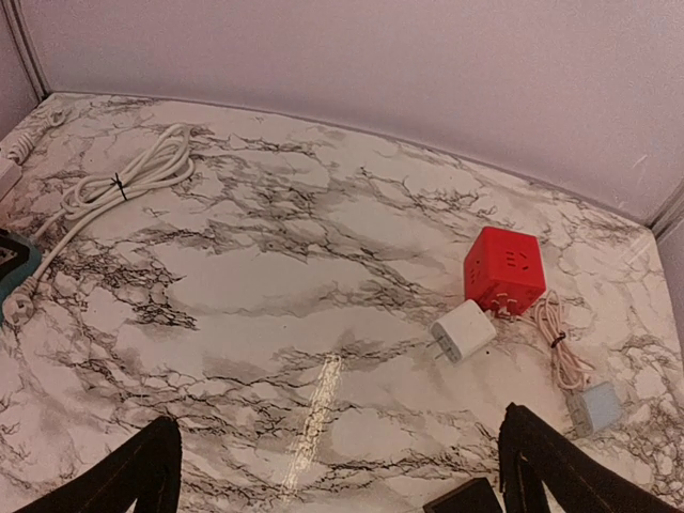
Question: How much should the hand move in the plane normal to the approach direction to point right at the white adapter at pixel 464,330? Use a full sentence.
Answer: In the tool frame, pointing the fingers straight at the white adapter at pixel 464,330 calls for a shift of 11.0 centimetres to the right and 9.9 centimetres down.

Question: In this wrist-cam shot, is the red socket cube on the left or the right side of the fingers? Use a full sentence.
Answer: In this image, the red socket cube sits on the gripper's right.

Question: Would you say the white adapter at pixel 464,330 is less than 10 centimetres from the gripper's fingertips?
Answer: No

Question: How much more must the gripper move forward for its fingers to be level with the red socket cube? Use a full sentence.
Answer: In the pointing direction, the distance still to close between the jaws and the red socket cube is 19.7 centimetres.

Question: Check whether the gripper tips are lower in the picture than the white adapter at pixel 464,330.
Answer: Yes.

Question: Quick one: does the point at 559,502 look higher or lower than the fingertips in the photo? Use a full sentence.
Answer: In the photo, the point at 559,502 appears lower than the fingertips.

